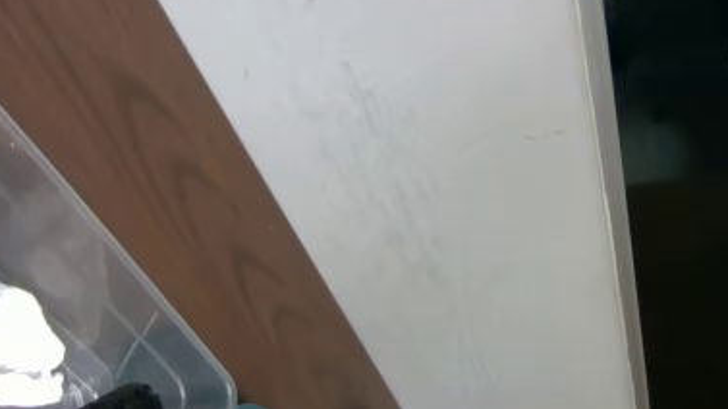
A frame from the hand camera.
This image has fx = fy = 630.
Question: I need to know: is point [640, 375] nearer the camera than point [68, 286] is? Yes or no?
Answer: No

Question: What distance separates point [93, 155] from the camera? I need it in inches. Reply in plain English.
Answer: The depth is 19.5 inches.

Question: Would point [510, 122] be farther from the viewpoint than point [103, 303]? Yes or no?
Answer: Yes

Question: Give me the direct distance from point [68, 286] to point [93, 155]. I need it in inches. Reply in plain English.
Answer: It comes to 5.4 inches.

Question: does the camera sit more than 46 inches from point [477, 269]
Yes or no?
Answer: No

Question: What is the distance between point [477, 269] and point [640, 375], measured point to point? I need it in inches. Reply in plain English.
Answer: Estimated: 12.8 inches.

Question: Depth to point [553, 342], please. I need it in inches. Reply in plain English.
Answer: Around 33.1 inches.

